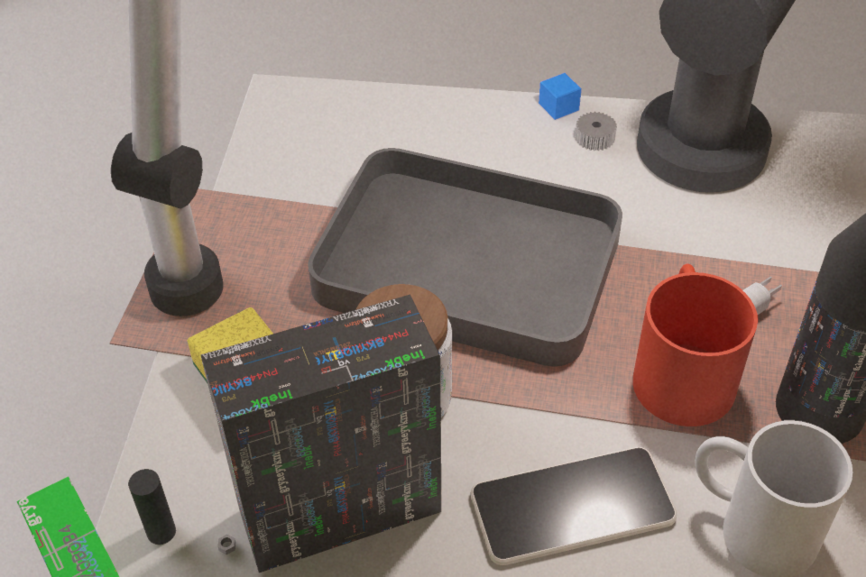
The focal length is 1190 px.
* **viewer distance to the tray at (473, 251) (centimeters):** 116
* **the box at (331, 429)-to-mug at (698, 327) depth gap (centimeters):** 22
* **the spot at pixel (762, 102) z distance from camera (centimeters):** 251
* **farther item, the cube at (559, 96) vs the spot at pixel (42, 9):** spot at pixel (42, 9)
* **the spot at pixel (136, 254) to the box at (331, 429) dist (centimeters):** 150
